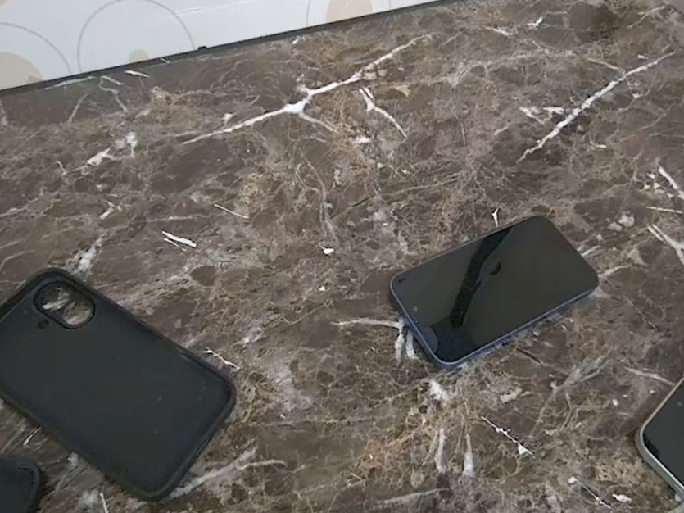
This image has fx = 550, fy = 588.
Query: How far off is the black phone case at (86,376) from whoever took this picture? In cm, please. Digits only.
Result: 32.1
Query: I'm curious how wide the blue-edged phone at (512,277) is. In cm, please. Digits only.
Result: 6.9
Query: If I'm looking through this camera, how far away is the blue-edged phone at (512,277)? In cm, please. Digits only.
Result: 38.8
